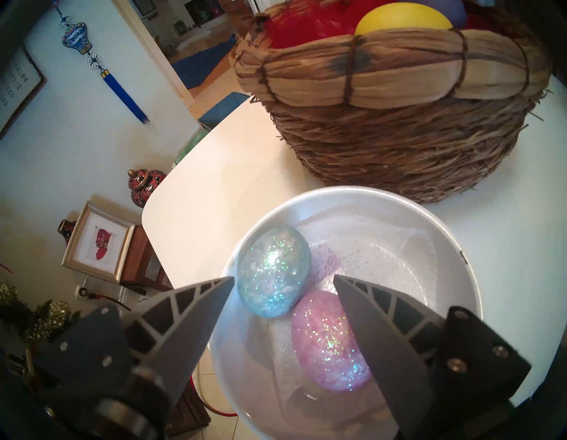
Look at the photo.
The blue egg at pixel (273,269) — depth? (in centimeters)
Approximately 11.2 cm

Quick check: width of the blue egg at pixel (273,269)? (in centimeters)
Approximately 4.9 cm

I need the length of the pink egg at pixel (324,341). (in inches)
Approximately 1.8 in

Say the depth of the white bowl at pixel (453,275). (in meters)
Approximately 0.097 m

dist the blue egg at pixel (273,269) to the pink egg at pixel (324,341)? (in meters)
Approximately 0.041 m

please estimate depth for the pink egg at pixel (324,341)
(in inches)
Approximately 3.6 in

